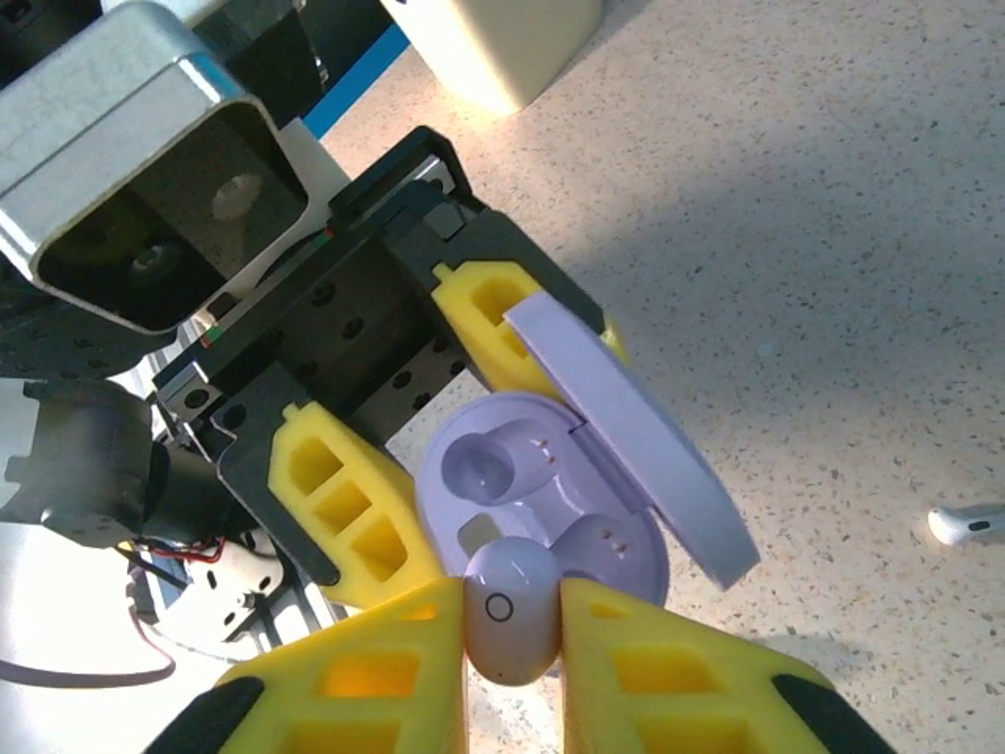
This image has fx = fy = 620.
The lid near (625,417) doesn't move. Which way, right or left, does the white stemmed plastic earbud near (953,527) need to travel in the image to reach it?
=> left
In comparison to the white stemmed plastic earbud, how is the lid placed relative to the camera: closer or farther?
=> closer
